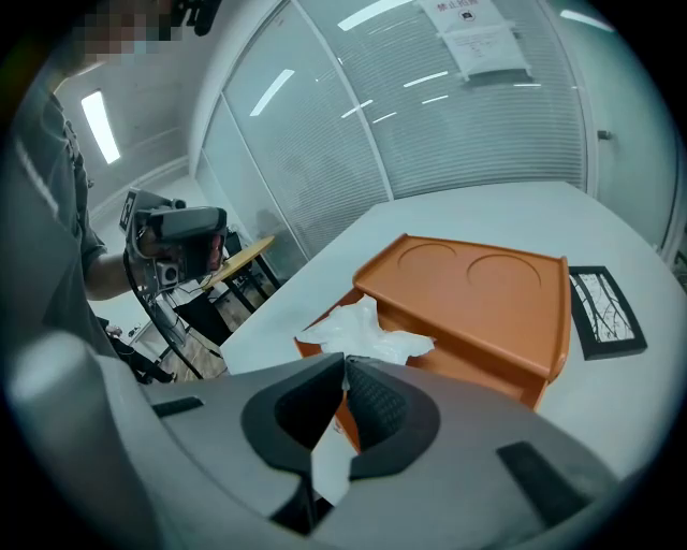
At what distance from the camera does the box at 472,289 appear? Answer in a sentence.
From the viewpoint of this photo, the box at 472,289 is 14.5 centimeters away.
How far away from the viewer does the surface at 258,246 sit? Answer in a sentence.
Along the camera's viewing axis, the surface at 258,246 is 155.5 centimeters out.
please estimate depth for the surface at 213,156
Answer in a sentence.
Measured from the camera, the surface at 213,156 is 152.1 centimeters away.
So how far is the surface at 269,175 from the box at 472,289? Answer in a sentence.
The segment joining the surface at 269,175 and the box at 472,289 has a length of 164.1 centimeters.
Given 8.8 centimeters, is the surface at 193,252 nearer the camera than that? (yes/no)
No.
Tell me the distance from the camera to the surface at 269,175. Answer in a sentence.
The distance from the camera to the surface at 269,175 comes out to 126.5 centimeters.
